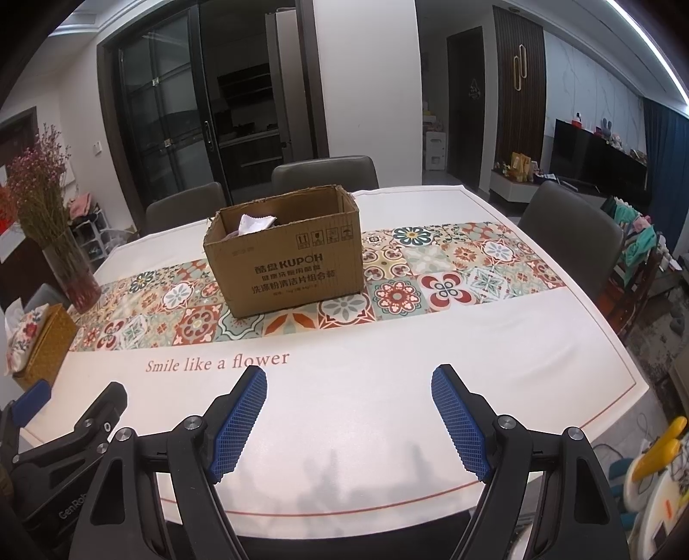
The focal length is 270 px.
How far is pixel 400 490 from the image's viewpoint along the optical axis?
225 millimetres

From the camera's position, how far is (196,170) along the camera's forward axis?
1503mm

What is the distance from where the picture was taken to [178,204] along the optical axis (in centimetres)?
82.0

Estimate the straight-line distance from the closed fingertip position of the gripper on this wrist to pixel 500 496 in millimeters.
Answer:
93

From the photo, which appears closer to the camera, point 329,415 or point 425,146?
point 329,415

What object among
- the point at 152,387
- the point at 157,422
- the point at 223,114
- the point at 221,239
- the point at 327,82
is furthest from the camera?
the point at 223,114

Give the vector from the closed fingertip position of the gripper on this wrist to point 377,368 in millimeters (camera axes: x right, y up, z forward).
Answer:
(37, -60, 221)

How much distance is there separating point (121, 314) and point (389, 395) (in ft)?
2.111

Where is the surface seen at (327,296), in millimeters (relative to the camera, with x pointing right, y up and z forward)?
(-35, 1, 449)

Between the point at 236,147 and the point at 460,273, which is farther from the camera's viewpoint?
the point at 236,147

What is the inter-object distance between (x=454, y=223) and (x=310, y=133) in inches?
52.23

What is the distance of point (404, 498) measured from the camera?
21.7 centimetres

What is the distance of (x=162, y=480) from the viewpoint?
0.723 ft

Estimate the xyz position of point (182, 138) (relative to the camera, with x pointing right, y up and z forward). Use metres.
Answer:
(-1.134, 1.081, 1.314)

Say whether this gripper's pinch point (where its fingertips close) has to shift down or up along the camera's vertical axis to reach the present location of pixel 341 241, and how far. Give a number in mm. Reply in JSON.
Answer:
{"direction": "up", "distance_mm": 118}

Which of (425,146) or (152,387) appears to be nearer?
(152,387)

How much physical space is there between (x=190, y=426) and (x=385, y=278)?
44.6cm

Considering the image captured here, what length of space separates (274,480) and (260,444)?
0.050 m

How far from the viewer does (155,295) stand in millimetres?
522

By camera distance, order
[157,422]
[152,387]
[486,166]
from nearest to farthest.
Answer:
[157,422] → [152,387] → [486,166]

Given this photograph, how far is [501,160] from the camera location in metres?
2.177

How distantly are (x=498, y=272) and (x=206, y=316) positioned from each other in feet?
1.907

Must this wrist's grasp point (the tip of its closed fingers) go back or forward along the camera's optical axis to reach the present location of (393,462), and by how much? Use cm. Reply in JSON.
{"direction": "forward", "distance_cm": 12.2}

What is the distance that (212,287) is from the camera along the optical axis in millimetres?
520

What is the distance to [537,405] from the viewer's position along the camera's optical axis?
0.887 ft

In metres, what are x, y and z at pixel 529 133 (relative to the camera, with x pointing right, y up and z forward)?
(1.930, 1.751, 1.943)

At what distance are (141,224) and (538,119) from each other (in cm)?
393.2
